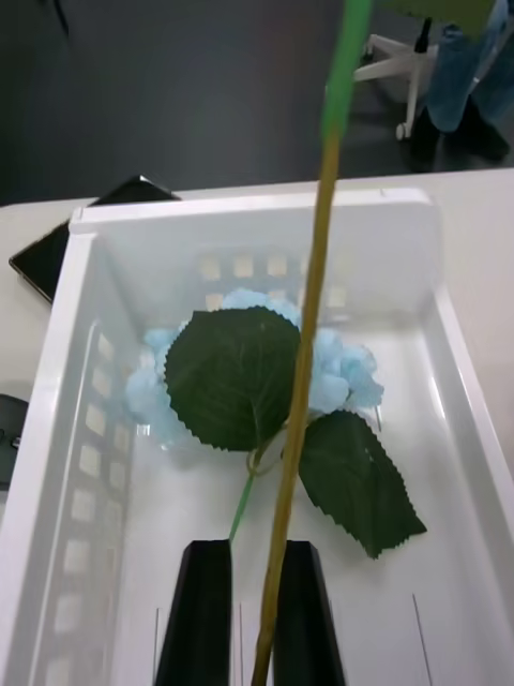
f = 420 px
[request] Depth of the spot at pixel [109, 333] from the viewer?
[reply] 11.7 in.
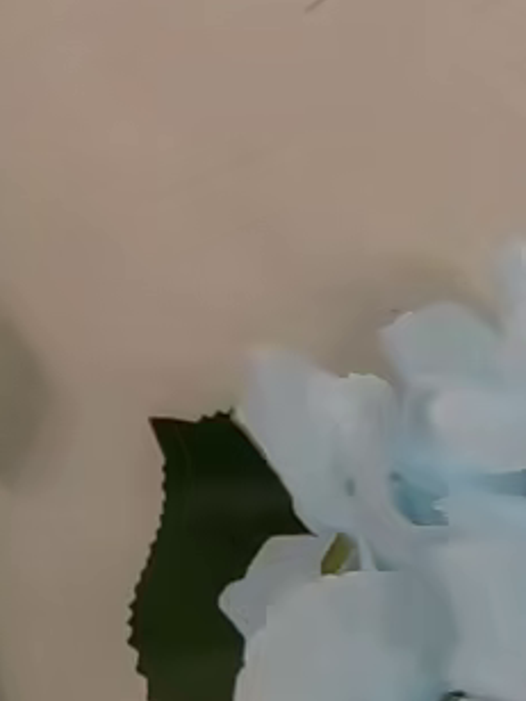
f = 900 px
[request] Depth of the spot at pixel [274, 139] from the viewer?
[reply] 8.5 in.
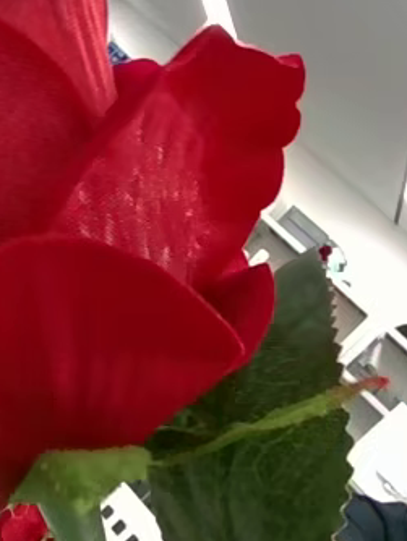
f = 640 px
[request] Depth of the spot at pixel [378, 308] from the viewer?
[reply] 212.4 in.
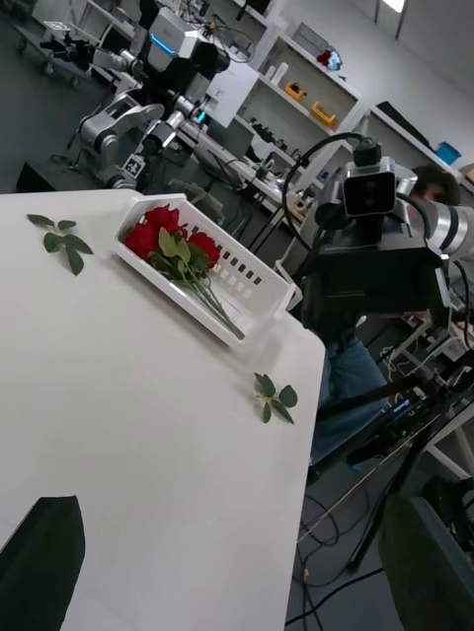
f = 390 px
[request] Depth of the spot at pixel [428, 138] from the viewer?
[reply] 184.3 in.
